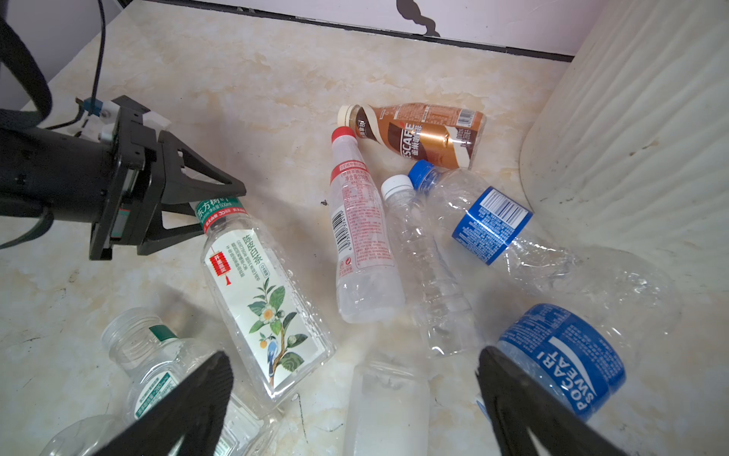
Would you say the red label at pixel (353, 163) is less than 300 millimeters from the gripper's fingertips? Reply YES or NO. YES.
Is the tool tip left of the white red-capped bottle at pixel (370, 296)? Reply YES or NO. YES.
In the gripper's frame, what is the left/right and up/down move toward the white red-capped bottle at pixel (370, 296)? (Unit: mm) In the gripper frame, pointing the fingers straight at the white red-capped bottle at pixel (370, 296) calls for a shift of 15 millimeters to the right and 53 millimeters down.
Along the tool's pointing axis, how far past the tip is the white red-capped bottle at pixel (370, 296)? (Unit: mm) The fingertips would come level with the white red-capped bottle at pixel (370, 296) after a forward move of 88 millimeters.
